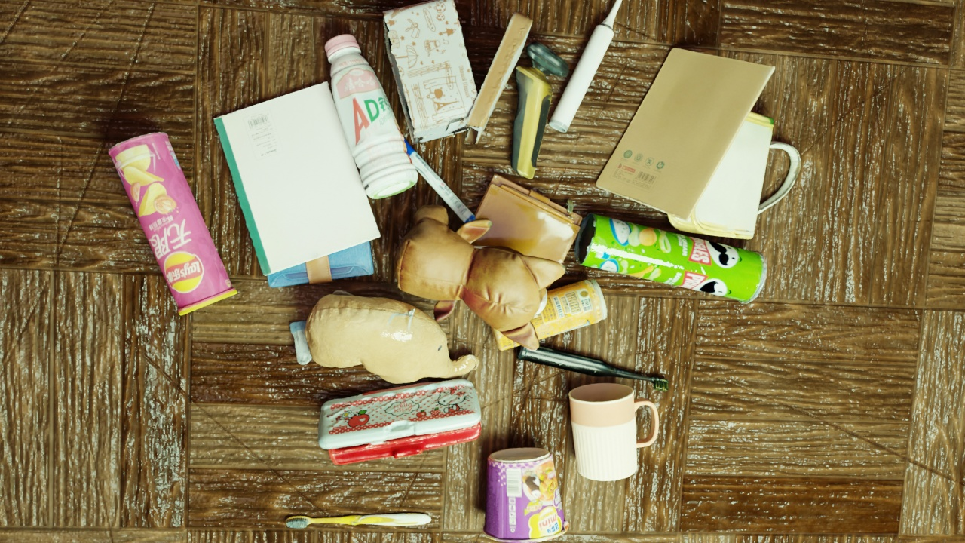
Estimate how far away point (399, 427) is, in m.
0.823
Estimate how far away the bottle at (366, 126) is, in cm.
84.4
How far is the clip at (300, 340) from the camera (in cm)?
88.7
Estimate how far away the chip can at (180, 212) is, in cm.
83.4
